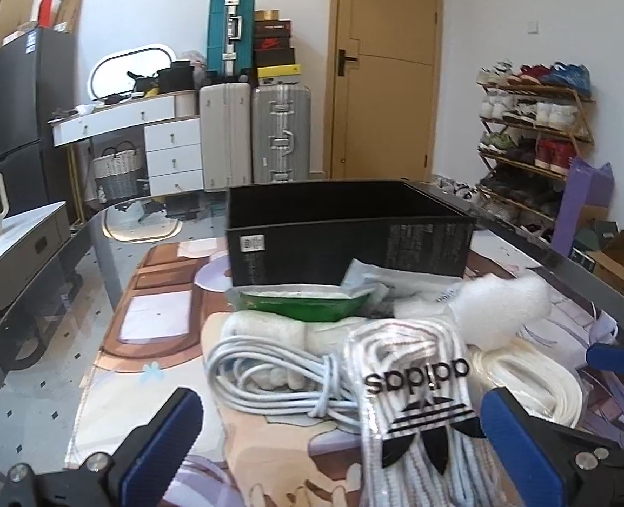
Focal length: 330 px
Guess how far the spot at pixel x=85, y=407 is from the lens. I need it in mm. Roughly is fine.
149 mm
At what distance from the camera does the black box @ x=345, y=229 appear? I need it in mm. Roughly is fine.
204 mm
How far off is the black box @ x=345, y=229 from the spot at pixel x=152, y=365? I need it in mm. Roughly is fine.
150 mm
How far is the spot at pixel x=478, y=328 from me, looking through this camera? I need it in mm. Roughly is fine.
163 mm
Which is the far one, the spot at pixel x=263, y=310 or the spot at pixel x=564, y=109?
The spot at pixel x=564, y=109
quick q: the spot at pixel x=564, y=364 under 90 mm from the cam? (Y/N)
N
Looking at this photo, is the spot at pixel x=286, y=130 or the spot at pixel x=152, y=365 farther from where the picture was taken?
The spot at pixel x=286, y=130
